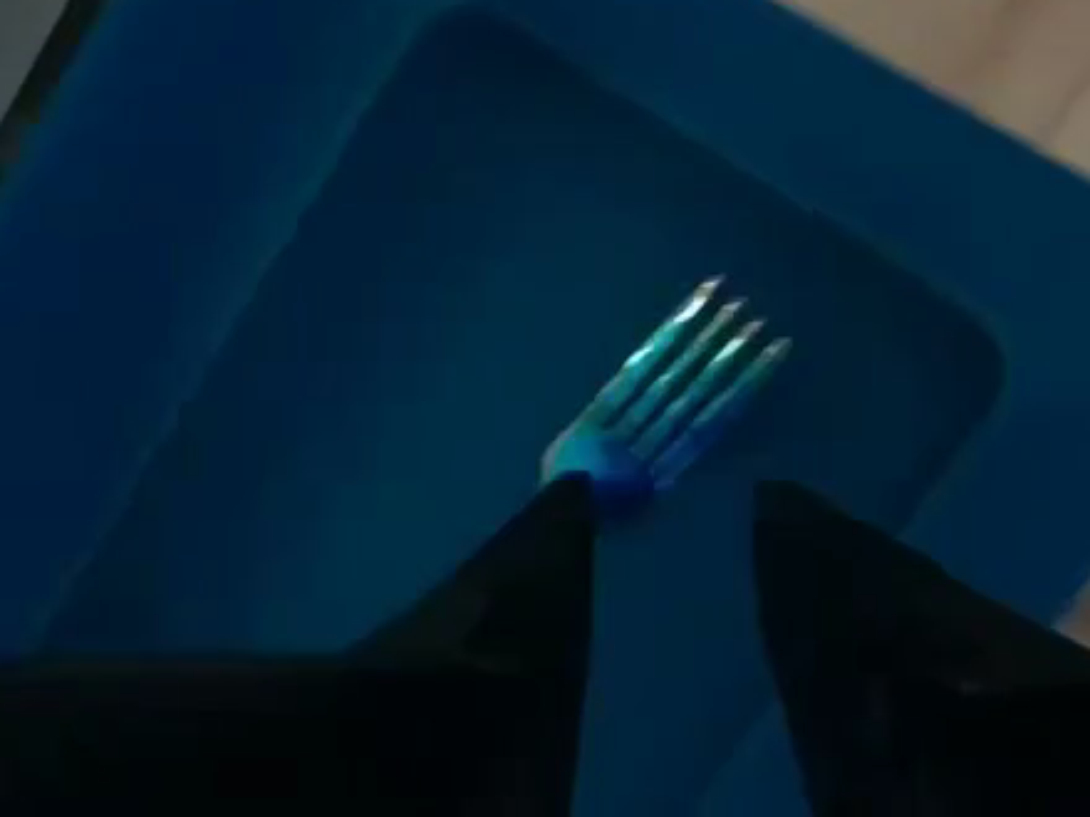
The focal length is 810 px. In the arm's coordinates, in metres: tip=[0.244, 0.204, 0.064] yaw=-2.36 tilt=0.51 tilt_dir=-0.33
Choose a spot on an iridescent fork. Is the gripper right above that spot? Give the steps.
Iridescent fork: at (667, 407)
Spot straight below the gripper: (746, 495)
Error right in the image: about -0.017 m
Error up in the image: about 0.020 m
Image right, in the arm's axes = (cos(yaw), sin(yaw)) = (cos(-2.36), sin(-2.36)) = (-0.710, -0.704)
Image up, in the arm's axes = (-sin(yaw), cos(yaw)) = (0.704, -0.710)
Move = error right * image right + error up * image up = -0.017 * (-0.710, -0.704) + 0.020 * (0.704, -0.710) = (0.026, -0.002) m
Target = tip + move = (0.244, 0.204) + (0.026, -0.002) = (0.270, 0.202) m
Length of the move = sqrt(0.026^2 + (-0.002)^2) = 0.026 m
Lined up (within 0.02 m)? 0.026 >= 0.02, so no
